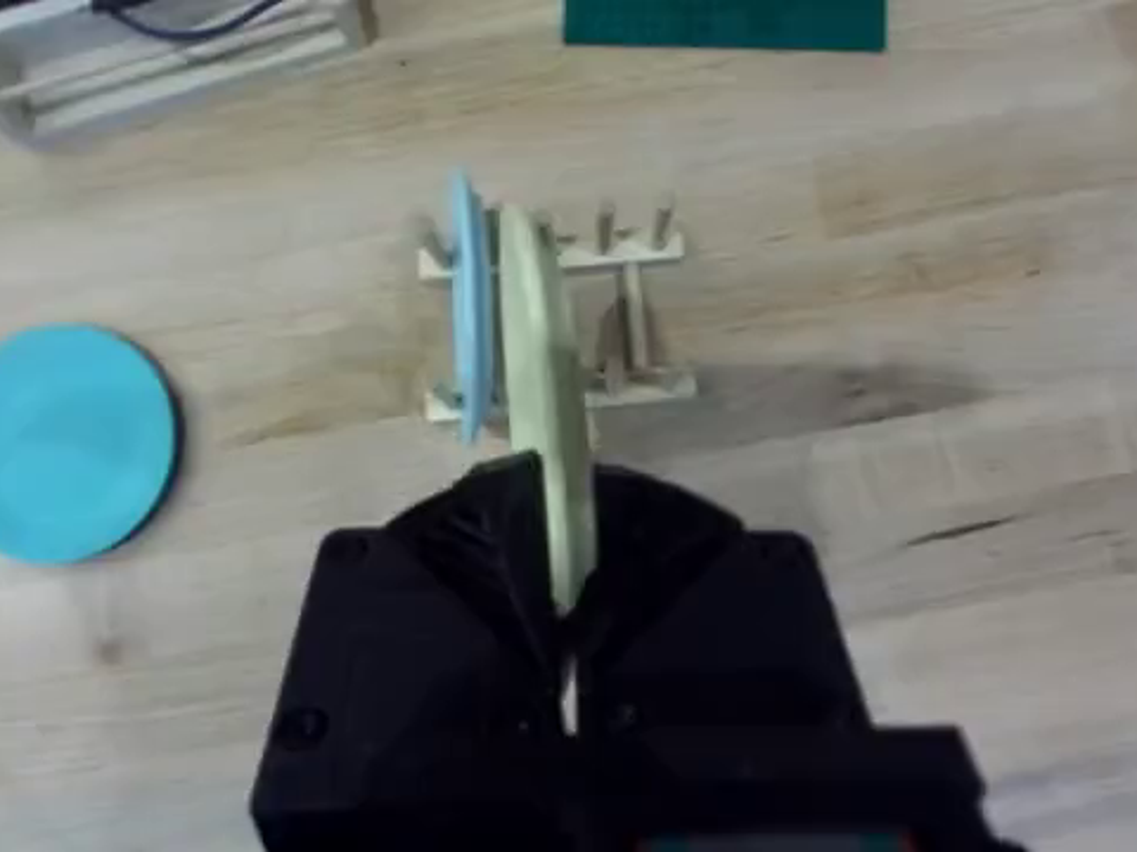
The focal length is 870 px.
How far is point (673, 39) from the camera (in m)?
0.433
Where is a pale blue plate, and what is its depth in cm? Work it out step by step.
Position in the image: (60, 427)
Endpoints: (5, 551), (113, 336)
Span in pixels = sqrt((113 - 5)**2 + (551 - 336)**2) = 241 px
Real span ~ 11.5 cm
Depth = focal length * real span / span in pixels = 870 * 11.5 / 241 = 41.5 cm
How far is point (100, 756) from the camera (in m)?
0.408
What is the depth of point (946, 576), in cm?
40.4
